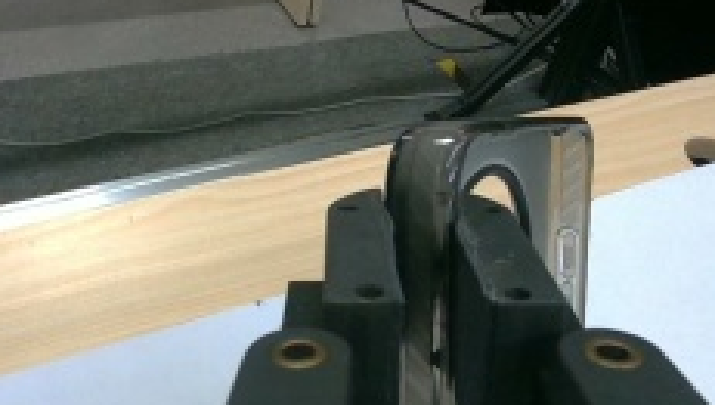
Operator: Camera-to-spot at pixel <97, 190> range? Reply in plain English.
Robot: Maybe 1.25 m.
Operator: How much extra distance from the camera does the spot at pixel <233, 10> have compared with the spot at pixel <162, 171>? Reply in plain English.
Robot: 0.46 m.
Operator: What is the distance between the spot at pixel <131, 369> and the spot at pixel <233, 10>, measured point to point? Reply in plain English.
Robot: Somewhere around 1.63 m.
